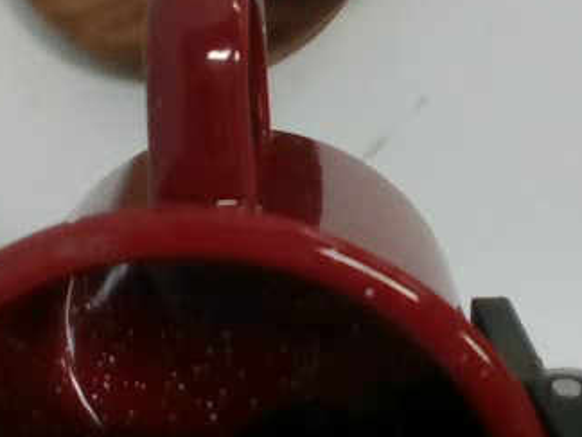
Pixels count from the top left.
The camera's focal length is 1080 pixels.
the point at column 505, row 168 depth (centimetres): 40.3
the point at column 581, row 101 depth estimate (centimetres): 40.9
the point at column 453, row 231 depth (centimetres): 39.6
the point at column 225, row 229/the point at column 74, row 54 closer to camera: point at column 225, row 229
straight-line distance the point at column 511, row 56 to the point at column 74, row 54 (centimetres): 16.7
